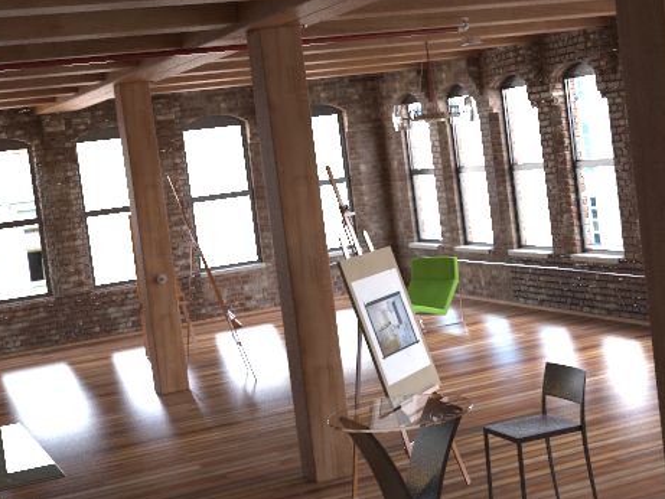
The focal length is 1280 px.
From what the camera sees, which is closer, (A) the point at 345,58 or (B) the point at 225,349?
(A) the point at 345,58

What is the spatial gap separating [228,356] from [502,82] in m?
4.68

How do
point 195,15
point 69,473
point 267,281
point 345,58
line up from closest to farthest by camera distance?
point 195,15
point 69,473
point 345,58
point 267,281

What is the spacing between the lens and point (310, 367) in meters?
8.67

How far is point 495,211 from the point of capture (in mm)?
15878

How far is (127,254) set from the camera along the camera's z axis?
58.1 feet

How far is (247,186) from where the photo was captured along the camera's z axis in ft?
60.0

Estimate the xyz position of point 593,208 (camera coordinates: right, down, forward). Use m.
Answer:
(2.91, -0.46, 14.05)

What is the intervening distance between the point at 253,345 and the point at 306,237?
6804mm

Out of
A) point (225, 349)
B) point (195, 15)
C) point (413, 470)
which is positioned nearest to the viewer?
point (413, 470)

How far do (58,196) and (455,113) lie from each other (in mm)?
7130

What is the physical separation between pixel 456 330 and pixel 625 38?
9.89 meters

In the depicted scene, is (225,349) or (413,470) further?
(225,349)

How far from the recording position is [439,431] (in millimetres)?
6370

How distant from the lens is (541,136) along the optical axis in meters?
14.5

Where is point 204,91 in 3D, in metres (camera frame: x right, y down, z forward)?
(-1.77, -2.19, 17.80)

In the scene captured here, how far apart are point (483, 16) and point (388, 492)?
5.41m

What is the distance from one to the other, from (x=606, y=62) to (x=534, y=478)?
6.02 metres

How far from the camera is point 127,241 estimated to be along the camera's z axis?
1769 centimetres

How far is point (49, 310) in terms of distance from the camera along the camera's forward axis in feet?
56.4

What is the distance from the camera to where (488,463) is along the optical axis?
663cm

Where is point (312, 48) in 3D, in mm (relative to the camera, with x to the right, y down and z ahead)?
(-182, -1843, 11698)
